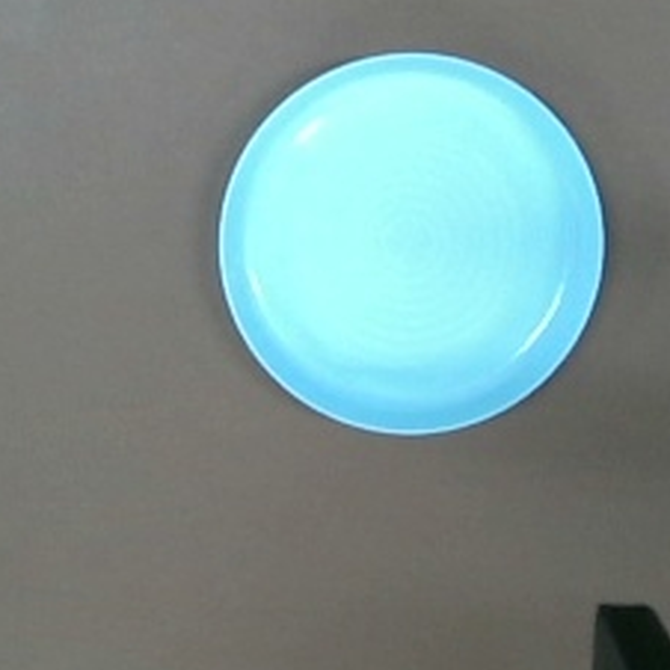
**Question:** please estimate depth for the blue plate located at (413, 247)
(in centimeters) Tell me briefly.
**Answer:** The blue plate located at (413, 247) lies at roughly 57cm from the camera.

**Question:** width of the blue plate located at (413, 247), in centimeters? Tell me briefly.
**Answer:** The physical width of the blue plate located at (413, 247) comes out to 19cm.

